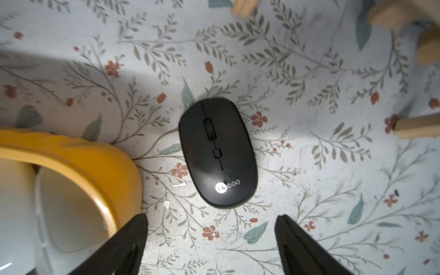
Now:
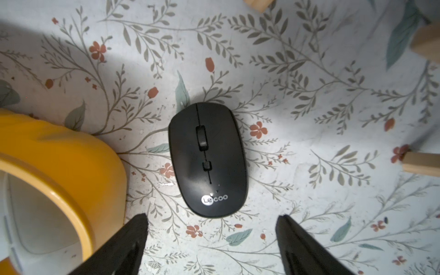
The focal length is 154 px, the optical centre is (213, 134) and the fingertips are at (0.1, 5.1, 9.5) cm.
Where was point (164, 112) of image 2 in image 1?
[172, 114]
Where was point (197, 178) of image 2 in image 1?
[209, 167]
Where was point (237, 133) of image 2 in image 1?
[241, 121]
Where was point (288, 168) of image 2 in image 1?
[292, 152]
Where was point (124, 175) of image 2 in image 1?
[139, 181]
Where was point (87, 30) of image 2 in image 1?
[103, 52]
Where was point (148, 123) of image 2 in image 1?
[159, 126]
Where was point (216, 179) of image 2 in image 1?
[227, 165]
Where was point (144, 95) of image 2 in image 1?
[154, 101]
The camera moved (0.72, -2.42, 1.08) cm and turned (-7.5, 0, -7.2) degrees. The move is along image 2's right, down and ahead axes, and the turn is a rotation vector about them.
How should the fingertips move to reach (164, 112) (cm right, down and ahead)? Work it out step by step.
Match in image 1: (172, 114)
Lens distortion: small
With the camera's turn undone = (172, 114) rotated by (7.5, 0, 7.2) degrees = (175, 88)
Disparity in y = 88 − 112 = -24 px
Pixels from centre = 88 − 134 = -46 px
Depth = (focal length × move down − pixels from centre × move ahead) ÷ disparity = (154 × (-2.42) − (-46) × 1.08) ÷ (-24) = (-372.68 − (-49.68)) ÷ (-24) = -323 ÷ (-24) = 13.5 cm
Right of the camera = (x − centre x) × depth ÷ focal length = (164 − 213) × 13.5 ÷ 154 = -4.3 cm
Down from the camera = (y − centre y) × depth ÷ focal length = (112 − 134) × 13.5 ÷ 154 = -1.9 cm
From the fingertips = (right, down, depth) − fingertips = (-4.3, -1.9, 13.5) − (0.1, 5.1, 9.5) = (-4.4, -7.0, 4.0) cm
Between the fingers? no
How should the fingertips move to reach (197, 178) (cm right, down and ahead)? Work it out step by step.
Match in image 1: (209, 167)
Lens distortion: small
With the camera's turn undone = (209, 167) rotated by (7.5, 0, 7.2) degrees = (206, 146)
Disparity in y = 146 − 178 = -32 px
Pixels from centre = 146 − 134 = 12 px
Depth = (focal length × move down − pixels from centre × move ahead) ÷ disparity = (154 × (-2.42) − 12 × 1.08) ÷ (-32) = (-372.68 − 12.96) ÷ (-32) = -385.64 ÷ (-32) = 12.1 cm
Right of the camera ≈ -1.3 cm
Down from the camera ≈ 3.2 cm
From the fingertips = (right, down, depth) − fingertips = (-1.3, 3.2, 12.1) − (0.1, 5.1, 9.5) = (-1.4, -1.9, 2.6) cm
Between the fingers? no
